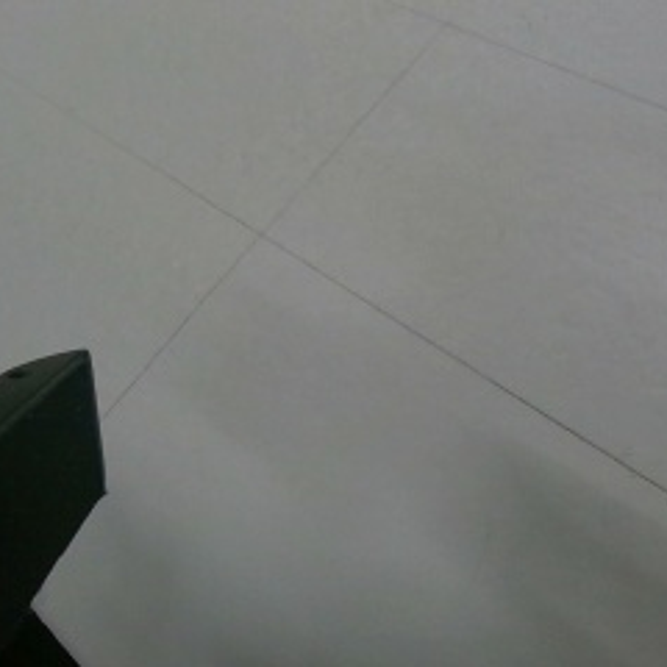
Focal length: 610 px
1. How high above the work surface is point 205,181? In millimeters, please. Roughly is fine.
It's 0 millimeters up.
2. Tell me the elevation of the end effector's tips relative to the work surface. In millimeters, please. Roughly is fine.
The drop is 37 millimeters.
